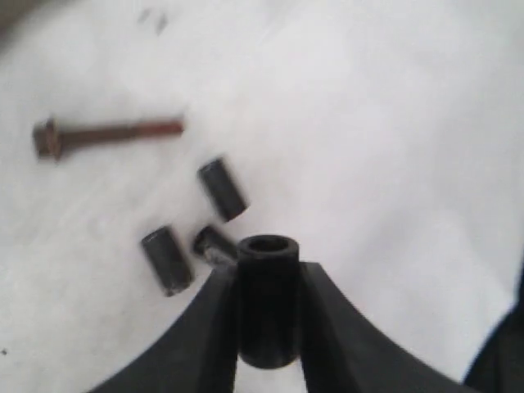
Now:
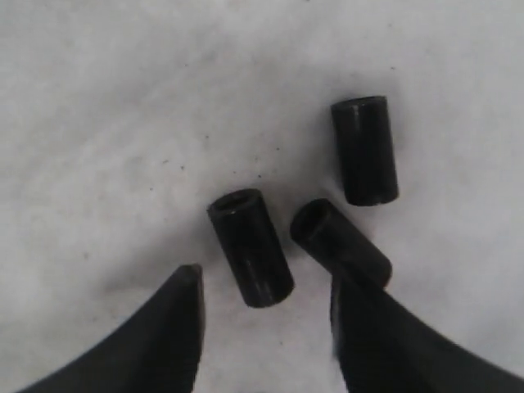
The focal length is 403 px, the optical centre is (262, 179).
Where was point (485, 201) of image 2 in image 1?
[374, 183]
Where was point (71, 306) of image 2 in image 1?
[89, 284]
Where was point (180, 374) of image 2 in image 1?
on the gripper
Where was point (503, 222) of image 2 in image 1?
[389, 196]
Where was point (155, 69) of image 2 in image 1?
[138, 109]
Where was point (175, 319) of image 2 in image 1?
on the gripper
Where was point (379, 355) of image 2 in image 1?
on the gripper
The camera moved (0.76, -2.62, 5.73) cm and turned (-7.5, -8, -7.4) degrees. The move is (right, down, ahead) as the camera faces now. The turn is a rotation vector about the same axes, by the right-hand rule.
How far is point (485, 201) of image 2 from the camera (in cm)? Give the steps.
In image 1: (374, 183)
Lens distortion: small
Without the rotation = (374, 183) rotated by (7.5, 8, 7.4) degrees = (440, 148)
Shift in y = 148 - 201 = -53 px
Pixels from centre = 148 - 179 = -31 px
Depth = (focal length * move down - pixels from centre * move ahead) / shift = (403 * (-2.62) - (-31) * 5.73) / (-53) = (-1055.86 - (-177.63)) / (-53) = -878.23 / (-53) = 16.6 cm
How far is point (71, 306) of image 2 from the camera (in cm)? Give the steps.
In image 1: (89, 284)
Lens distortion: small
Without the rotation = (89, 284) rotated by (7.5, 8, 7.4) degrees = (147, 208)
Shift in y = 208 - 306 = -98 px
Pixels from centre = 208 - 179 = 29 px
Depth = (focal length * move down - pixels from centre * move ahead) / shift = (403 * (-2.62) - 29 * 5.73) / (-98) = (-1055.86 - 166.17) / (-98) = -1222.03 / (-98) = 12.5 cm
